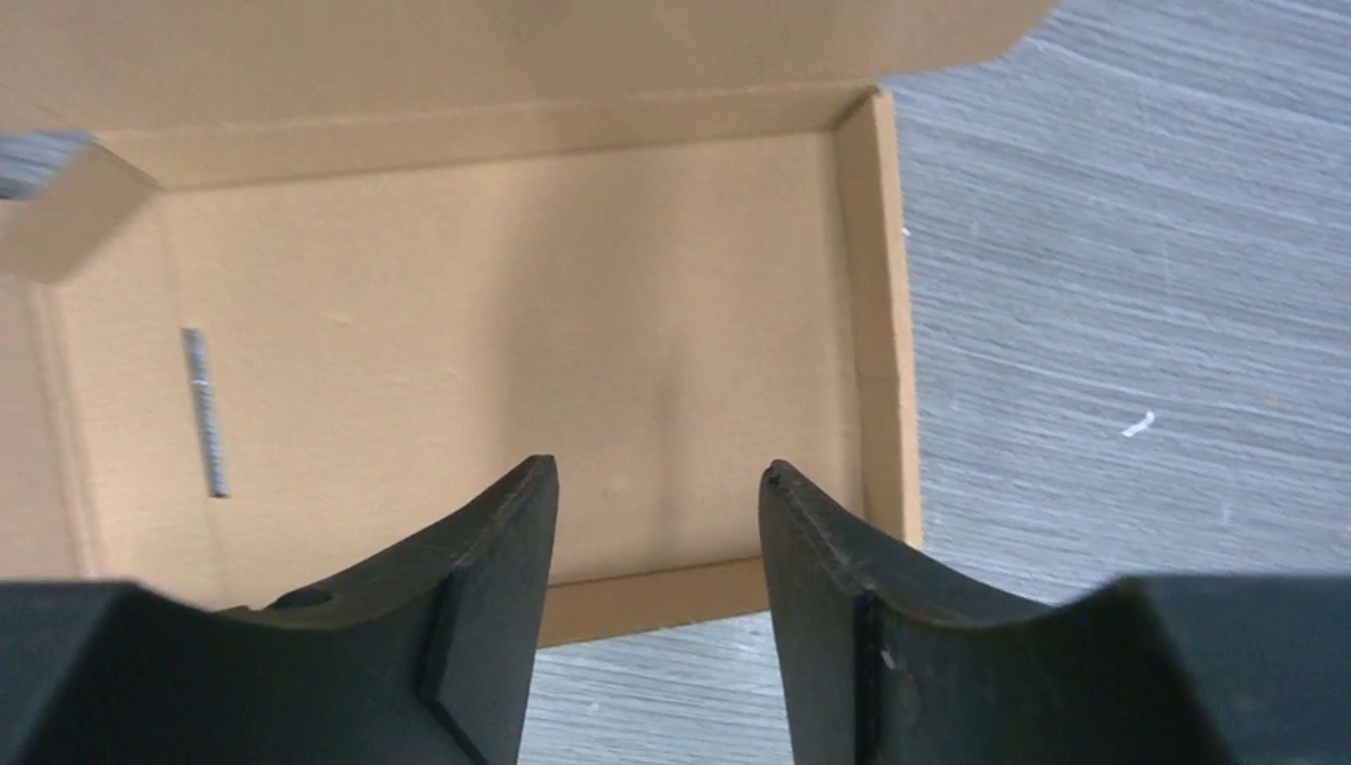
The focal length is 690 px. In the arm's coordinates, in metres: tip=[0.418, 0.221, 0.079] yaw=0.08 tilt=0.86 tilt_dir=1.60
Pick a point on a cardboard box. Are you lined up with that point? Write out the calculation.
Cardboard box: pixel (509, 222)
Where the gripper would land if it went straight down: (643, 446)
Gap right in the image ≈ -0.040 m
Gap up in the image ≈ 0.066 m
Image right, in the arm's axes = (cos(yaw), sin(yaw)) = (cos(0.08), sin(0.08)) = (0.997, 0.080)
Image up, in the arm's axes = (-sin(yaw), cos(yaw)) = (-0.080, 0.997)
Move = gap right × image right + gap up × image up = -0.040 × (0.997, 0.080) + 0.066 × (-0.080, 0.997) = (-0.045, 0.063) m
Goal = tip + move = (0.418, 0.221) + (-0.045, 0.063) = (0.373, 0.284) m
Length of the move = √((-0.045)² + 0.063²) = 0.077 m
Lined up (within 0.02 m)? 0.077 ≥ 0.02, so no
